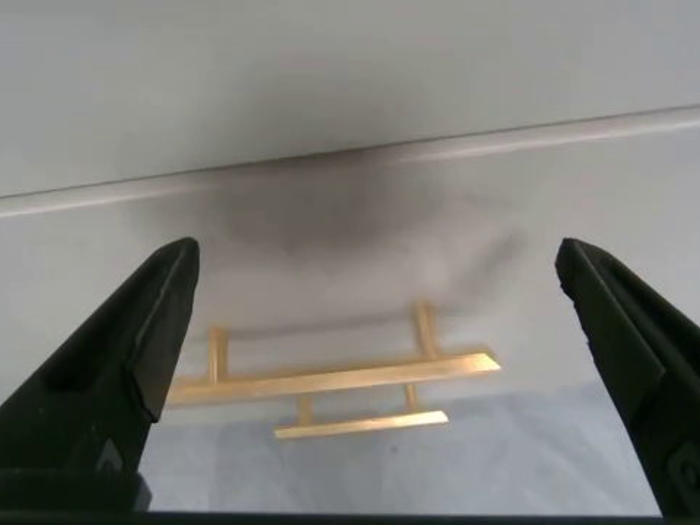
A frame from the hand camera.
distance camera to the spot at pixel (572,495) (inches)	22.6
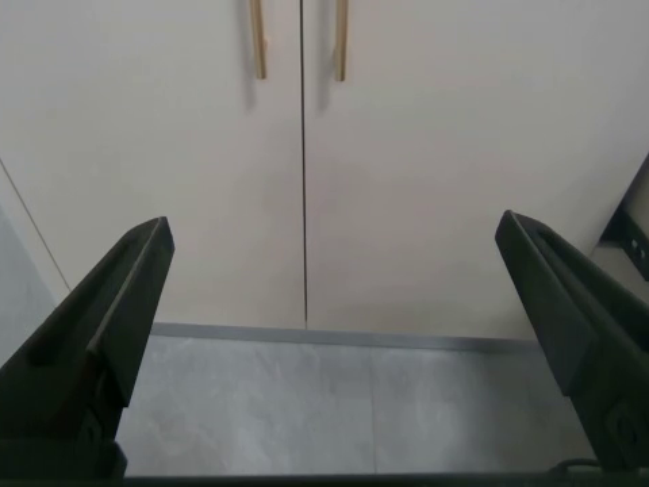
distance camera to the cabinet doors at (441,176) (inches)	22.6
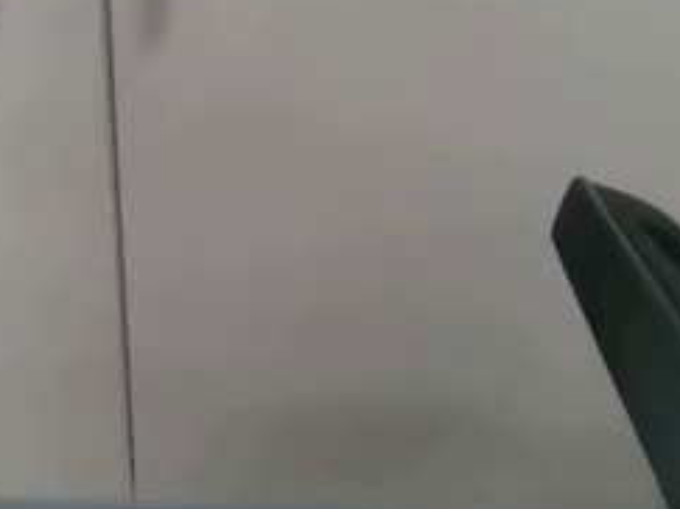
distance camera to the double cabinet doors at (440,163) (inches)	20.4
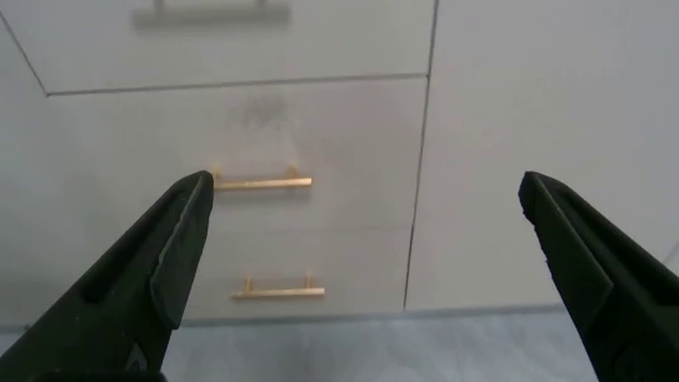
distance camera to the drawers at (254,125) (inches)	18.5
